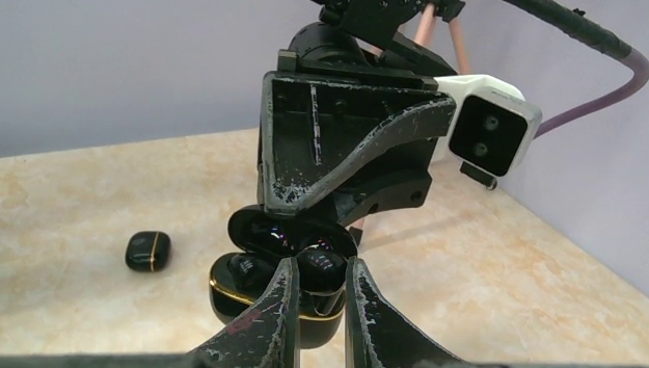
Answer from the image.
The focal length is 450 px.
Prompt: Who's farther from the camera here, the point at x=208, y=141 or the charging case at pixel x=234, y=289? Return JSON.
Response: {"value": "point at x=208, y=141"}

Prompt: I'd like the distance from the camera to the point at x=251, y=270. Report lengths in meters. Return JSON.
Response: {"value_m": 0.172}

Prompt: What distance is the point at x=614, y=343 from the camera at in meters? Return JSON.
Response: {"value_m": 0.493}

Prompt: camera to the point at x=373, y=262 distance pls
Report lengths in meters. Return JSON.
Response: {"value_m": 0.549}

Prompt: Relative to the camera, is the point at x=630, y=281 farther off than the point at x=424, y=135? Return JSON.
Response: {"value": true}

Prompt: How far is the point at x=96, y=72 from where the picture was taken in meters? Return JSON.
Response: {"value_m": 0.674}

